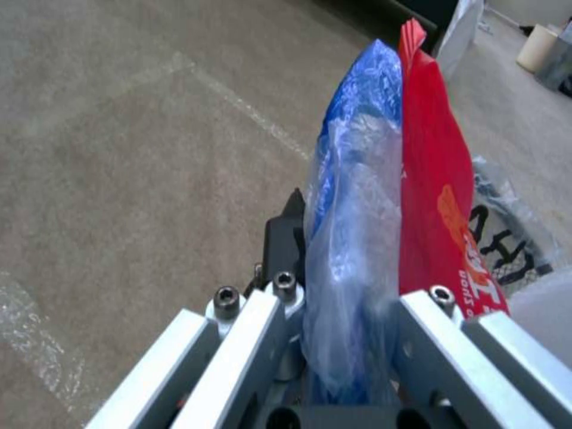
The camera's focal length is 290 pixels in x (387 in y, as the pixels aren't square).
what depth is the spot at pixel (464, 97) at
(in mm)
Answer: about 1521 millimeters
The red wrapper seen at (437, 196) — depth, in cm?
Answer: about 9.9 centimeters
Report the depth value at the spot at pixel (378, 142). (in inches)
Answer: about 3.6 inches
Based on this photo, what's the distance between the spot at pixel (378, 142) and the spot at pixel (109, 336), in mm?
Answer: about 431 millimeters
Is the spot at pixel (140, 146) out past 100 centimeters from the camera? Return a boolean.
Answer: false
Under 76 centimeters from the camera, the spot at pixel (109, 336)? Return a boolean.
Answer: true
